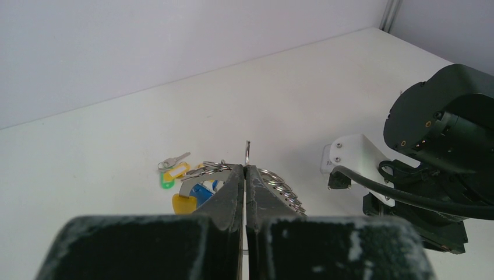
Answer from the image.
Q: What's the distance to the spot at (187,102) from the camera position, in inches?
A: 23.0
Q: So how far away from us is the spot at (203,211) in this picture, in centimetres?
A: 8.3
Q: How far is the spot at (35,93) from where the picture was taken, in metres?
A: 0.525
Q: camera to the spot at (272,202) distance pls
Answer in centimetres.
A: 9.0
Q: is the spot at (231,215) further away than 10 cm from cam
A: No.
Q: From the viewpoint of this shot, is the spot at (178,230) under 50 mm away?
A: Yes.
